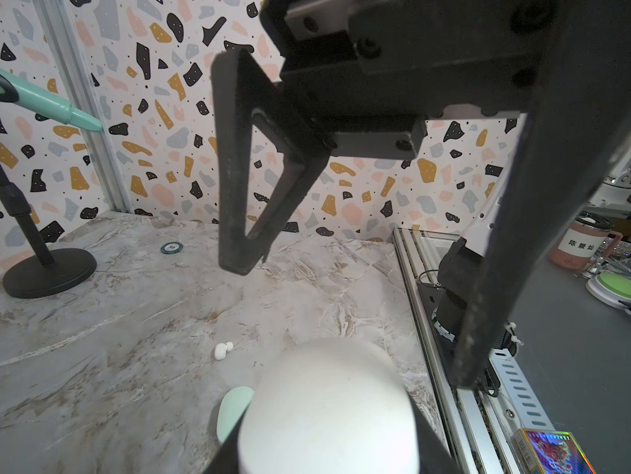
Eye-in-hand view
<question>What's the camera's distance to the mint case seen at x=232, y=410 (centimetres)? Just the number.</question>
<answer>28.7</answer>
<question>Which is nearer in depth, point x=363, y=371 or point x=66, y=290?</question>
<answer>point x=363, y=371</answer>
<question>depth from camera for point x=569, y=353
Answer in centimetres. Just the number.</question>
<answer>39.9</answer>
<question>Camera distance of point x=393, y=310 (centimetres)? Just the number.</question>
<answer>46.1</answer>
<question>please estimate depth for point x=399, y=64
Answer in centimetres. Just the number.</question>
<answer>8.0</answer>
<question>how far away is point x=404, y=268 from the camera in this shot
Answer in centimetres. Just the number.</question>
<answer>56.6</answer>
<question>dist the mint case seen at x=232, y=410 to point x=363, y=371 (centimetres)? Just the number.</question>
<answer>27.7</answer>
